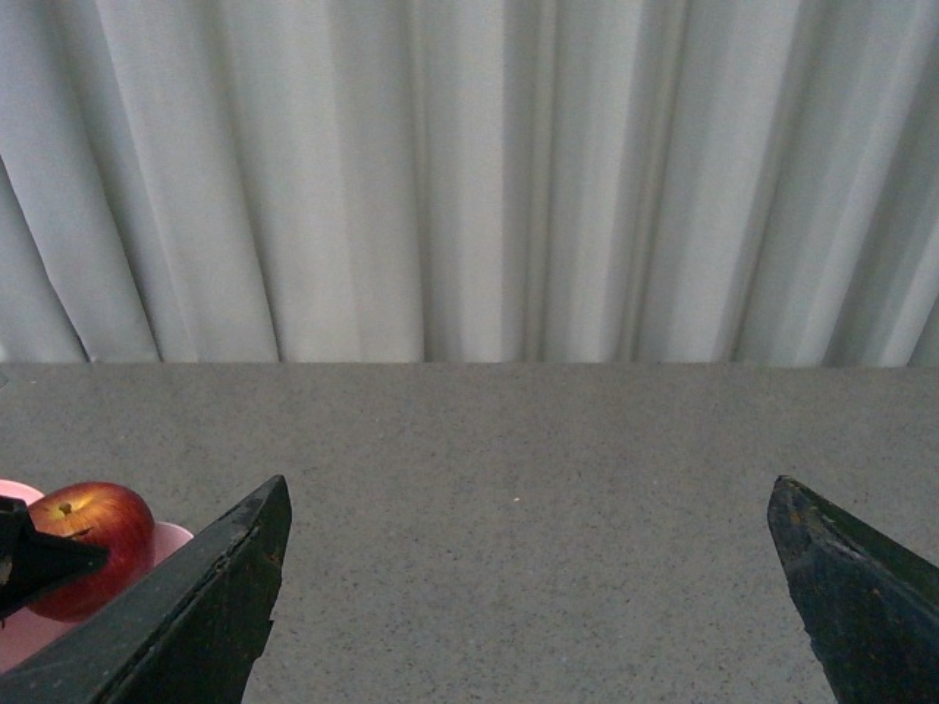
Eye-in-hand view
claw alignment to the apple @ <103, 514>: Left by 8.9 inches, down by 7.2 inches.
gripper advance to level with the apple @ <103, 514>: 6.9 inches.
